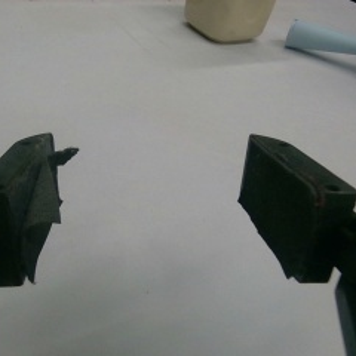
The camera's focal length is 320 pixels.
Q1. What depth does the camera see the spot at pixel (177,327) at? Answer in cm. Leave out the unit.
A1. 13.7

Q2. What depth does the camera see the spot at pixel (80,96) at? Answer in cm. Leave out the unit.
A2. 24.5

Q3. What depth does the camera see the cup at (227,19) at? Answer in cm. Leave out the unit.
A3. 35.8

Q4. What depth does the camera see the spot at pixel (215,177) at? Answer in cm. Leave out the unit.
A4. 21.3

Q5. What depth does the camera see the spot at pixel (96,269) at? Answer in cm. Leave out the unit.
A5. 14.6

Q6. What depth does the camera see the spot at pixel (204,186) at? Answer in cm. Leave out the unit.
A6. 20.5

